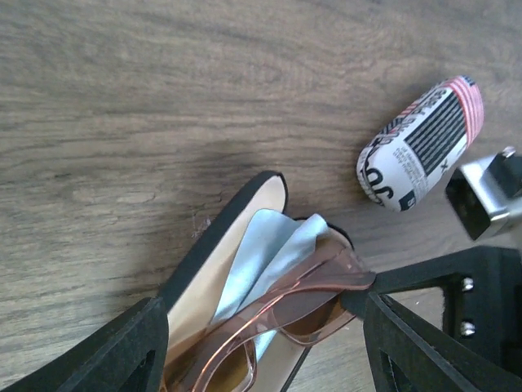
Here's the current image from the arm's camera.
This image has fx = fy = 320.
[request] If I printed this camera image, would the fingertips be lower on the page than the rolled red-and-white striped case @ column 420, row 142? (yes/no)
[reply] yes
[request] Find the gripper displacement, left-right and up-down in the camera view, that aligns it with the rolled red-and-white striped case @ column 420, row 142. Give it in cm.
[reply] right by 12 cm; up by 1 cm
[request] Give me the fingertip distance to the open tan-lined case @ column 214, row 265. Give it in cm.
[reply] roughly 7 cm
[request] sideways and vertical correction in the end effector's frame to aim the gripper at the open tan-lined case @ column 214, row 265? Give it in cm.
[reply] left by 3 cm; down by 3 cm
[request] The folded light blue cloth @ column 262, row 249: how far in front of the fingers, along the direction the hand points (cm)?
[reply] roughly 8 cm
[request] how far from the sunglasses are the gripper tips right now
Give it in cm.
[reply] roughly 8 cm
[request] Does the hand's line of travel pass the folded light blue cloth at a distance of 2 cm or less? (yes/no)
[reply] no
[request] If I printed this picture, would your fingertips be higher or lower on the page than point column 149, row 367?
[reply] higher
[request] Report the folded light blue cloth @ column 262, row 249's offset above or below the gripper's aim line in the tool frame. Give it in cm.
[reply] down by 3 cm
